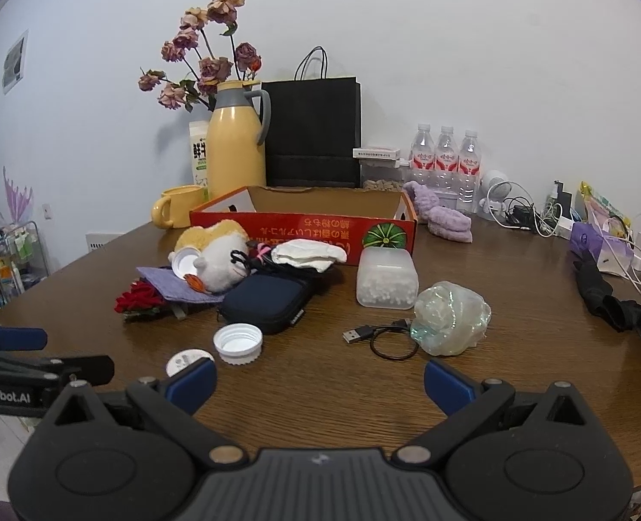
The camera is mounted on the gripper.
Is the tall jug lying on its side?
No, the tall jug is standing upright.
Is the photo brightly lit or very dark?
The photo is brightly lit, with the table and wall clearly visible.
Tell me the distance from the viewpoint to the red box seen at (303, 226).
42.8 cm
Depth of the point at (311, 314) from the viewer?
32.4 cm
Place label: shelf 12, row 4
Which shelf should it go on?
Shelf 12
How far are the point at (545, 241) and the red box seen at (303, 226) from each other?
56.9 cm
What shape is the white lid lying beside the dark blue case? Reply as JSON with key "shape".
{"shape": "round"}
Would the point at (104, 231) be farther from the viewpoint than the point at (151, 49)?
yes
